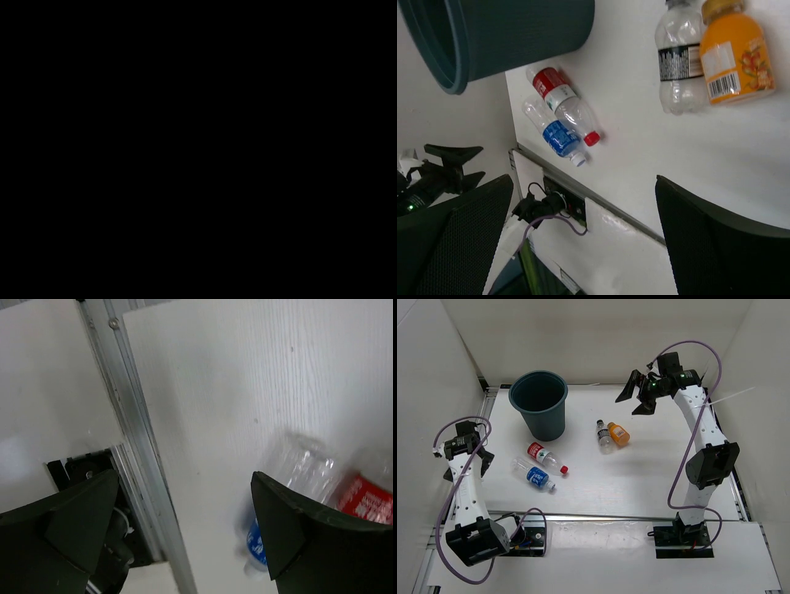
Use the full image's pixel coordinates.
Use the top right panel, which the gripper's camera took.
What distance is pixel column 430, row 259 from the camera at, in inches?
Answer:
3.0 in
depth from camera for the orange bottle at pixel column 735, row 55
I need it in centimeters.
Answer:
24.0 cm
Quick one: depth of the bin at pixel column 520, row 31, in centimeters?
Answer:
32.7 cm
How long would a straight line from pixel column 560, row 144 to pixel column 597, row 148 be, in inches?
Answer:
3.3 in
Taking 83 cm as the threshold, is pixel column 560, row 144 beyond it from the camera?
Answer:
no
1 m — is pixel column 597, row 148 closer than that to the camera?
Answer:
yes
